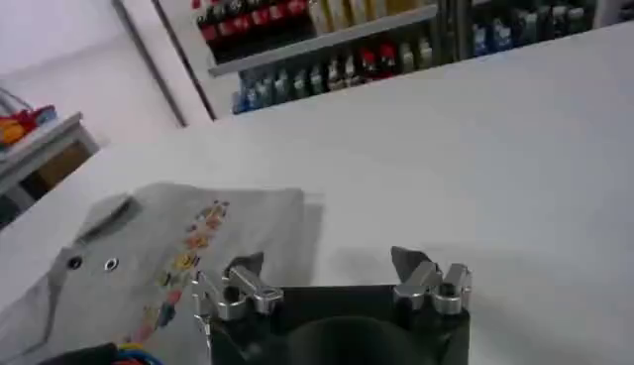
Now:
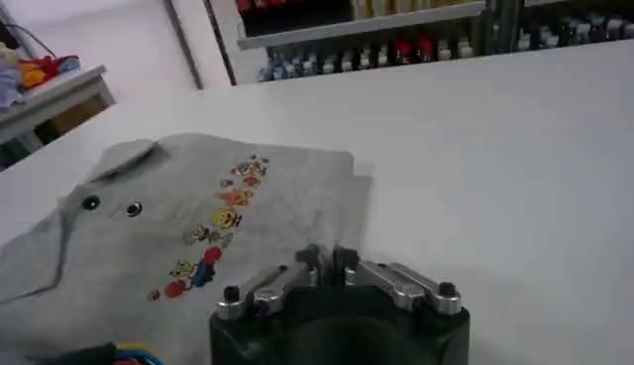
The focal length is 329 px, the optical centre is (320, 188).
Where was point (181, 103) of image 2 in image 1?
[159, 146]
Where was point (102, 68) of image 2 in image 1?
[79, 115]
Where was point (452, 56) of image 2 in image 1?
[414, 57]
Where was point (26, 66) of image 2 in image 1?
[5, 123]
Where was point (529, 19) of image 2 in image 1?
[481, 14]
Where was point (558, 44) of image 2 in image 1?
[510, 35]
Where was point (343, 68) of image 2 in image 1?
[313, 84]
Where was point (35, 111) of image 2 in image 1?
[17, 168]
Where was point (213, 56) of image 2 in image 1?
[188, 85]
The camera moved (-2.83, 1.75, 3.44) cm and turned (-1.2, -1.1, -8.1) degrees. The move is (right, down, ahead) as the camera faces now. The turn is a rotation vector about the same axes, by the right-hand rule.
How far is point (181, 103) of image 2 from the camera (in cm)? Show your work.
Match in image 1: (159, 146)
Lens distortion: small
Corrected for the turn = (159, 146) rotated by (1.2, 1.1, 8.1) degrees = (174, 118)
Shift in y = 118 - 103 = 15 px
Pixels from centre = 118 - 188 = -70 px
Depth = (focal length * move down - pixels from centre * move ahead) / shift = (329 * 1.75 - (-70) * 3.44) / 15 = (575.75 - (-240.8)) / 15 = 816.55 / 15 = 54.4 cm
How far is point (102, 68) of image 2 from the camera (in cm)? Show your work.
Match in image 1: (79, 115)
Lens distortion: small
Corrected for the turn = (79, 115) rotated by (1.2, 1.1, 8.1) degrees = (100, 76)
Shift in y = 76 - 68 = 8 px, too small to triangulate
Depth ≈ 107.5 cm
